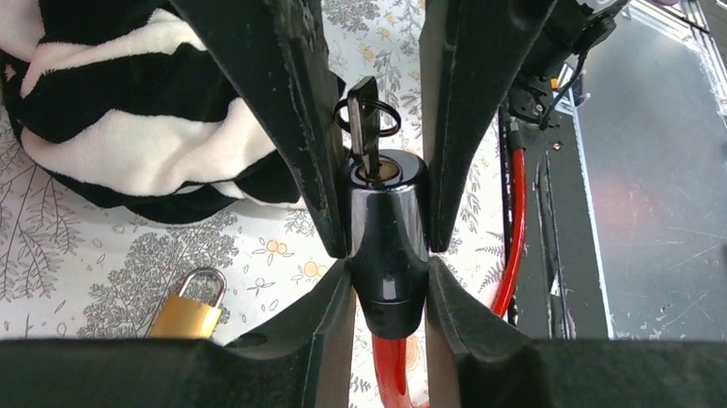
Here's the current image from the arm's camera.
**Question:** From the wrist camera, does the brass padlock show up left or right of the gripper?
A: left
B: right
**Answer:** A

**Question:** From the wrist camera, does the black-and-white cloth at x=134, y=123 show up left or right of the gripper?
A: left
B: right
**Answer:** A

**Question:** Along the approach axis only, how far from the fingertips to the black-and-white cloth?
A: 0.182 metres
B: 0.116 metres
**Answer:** B

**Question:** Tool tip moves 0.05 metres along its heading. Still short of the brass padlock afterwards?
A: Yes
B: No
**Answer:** B

